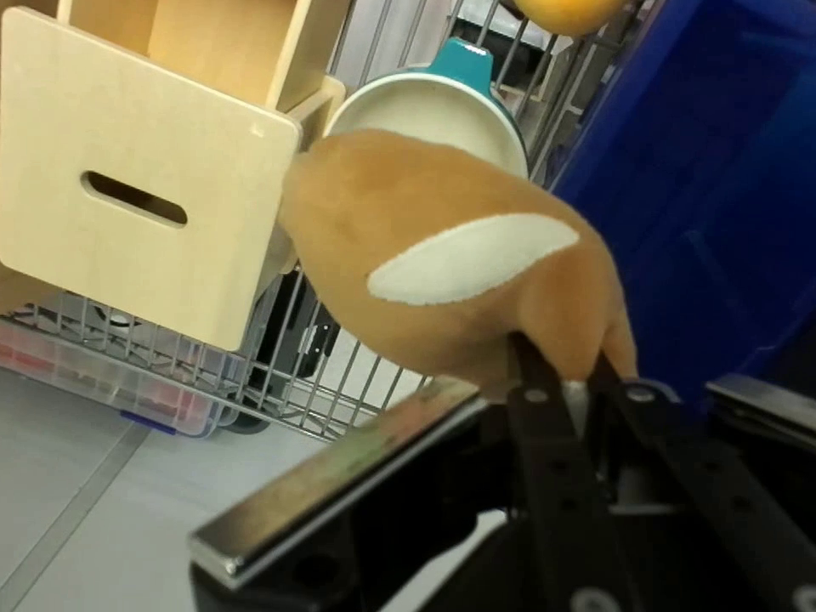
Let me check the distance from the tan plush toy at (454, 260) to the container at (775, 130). 31 cm
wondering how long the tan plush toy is 10 cm
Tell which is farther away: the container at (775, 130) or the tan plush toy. the container
